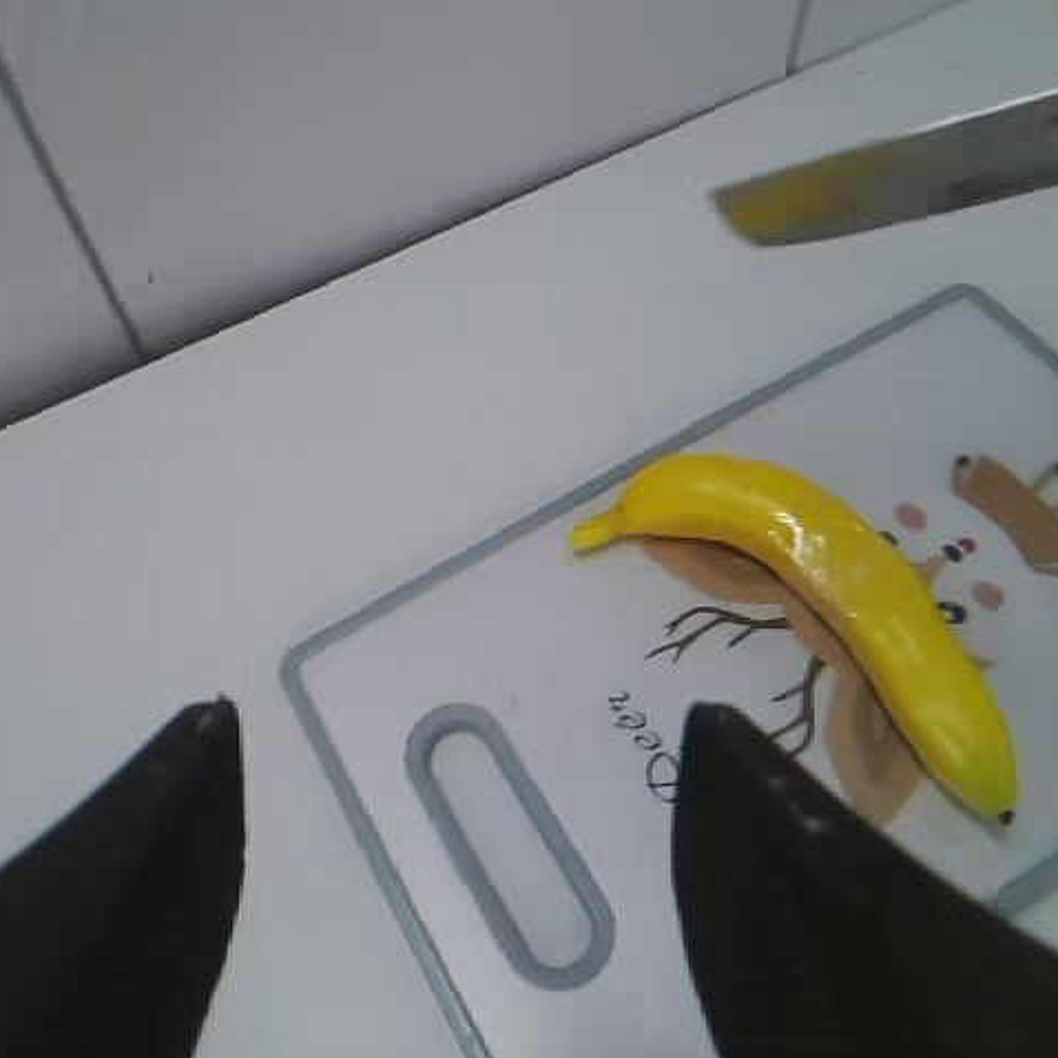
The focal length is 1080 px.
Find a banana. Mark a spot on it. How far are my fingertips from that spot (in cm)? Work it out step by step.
Where the fingertips would meet: pixel (457, 792), depth ≈ 12.0 cm
Banana: pixel (758, 507), depth ≈ 43.0 cm
Ahead = object depth − fingertip depth = 43.0 − 12.0 = 31.0 cm
Right of the fingertips ≈ 12.4 cm
Down from the fingertips ≈ -2.9 cm
Total distance = √(ahead² + right² + down²) = √(31.0² + 12.4² + (-2.9)²) = 33.5 cm
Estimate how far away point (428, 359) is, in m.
0.544
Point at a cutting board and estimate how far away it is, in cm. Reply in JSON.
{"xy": [492, 709], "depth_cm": 43.4}
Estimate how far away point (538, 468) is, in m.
0.499
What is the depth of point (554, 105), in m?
0.572
